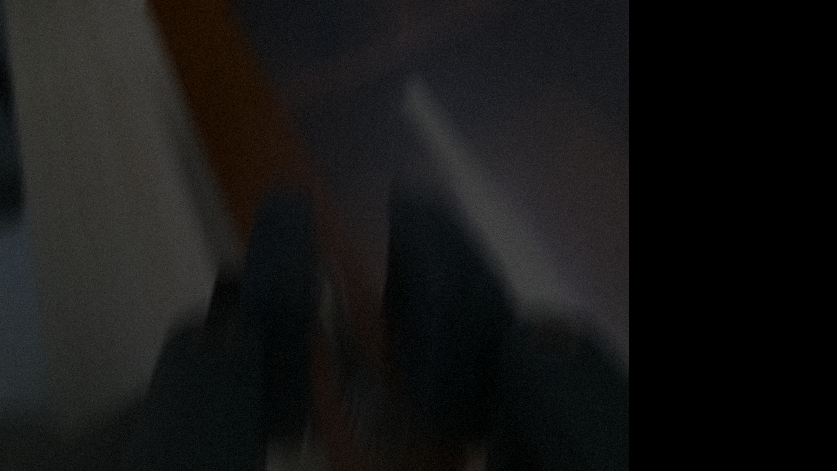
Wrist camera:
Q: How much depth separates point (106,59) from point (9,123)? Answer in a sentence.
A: Point (9,123) is more remote from the camera than point (106,59) by 1016 mm.
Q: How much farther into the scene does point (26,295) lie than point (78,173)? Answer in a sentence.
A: The camera's distance to point (26,295) is greater than its distance to point (78,173) by 56 mm.
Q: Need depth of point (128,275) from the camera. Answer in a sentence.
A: From where the picture was taken, point (128,275) is about 210 mm away.
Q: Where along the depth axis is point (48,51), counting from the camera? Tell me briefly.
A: The picture puts point (48,51) at a depth of 273 mm.
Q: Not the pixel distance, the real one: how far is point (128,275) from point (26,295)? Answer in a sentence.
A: A straight line from point (128,275) to point (26,295) would be 113 mm long.
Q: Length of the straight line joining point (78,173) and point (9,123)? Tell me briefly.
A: The estimated distance from point (9,123) to point (78,173) is 1208 mm.
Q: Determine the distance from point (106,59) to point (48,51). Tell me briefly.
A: As the crow flies, point (106,59) to point (48,51) is 35 mm.
